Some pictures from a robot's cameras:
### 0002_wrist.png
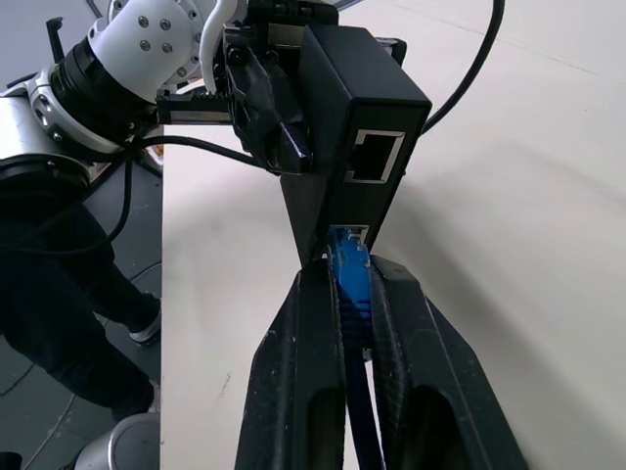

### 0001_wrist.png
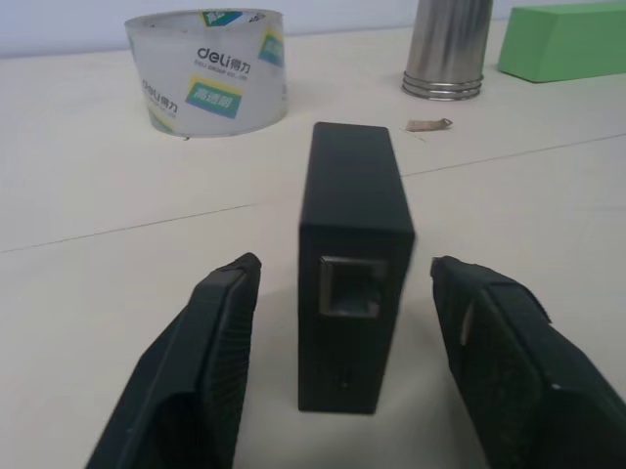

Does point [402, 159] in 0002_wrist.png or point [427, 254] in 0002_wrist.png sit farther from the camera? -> Point [427, 254] in 0002_wrist.png
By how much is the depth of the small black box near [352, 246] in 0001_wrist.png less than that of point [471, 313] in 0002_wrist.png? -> 13.2 centimetres
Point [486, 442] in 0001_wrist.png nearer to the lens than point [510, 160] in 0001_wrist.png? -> Yes
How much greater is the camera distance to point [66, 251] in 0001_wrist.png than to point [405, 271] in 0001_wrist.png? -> 8.7 centimetres
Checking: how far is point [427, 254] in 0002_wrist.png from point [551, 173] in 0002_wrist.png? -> 9.9 centimetres
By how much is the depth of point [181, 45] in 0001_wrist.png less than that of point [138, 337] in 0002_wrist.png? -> 92.4 centimetres
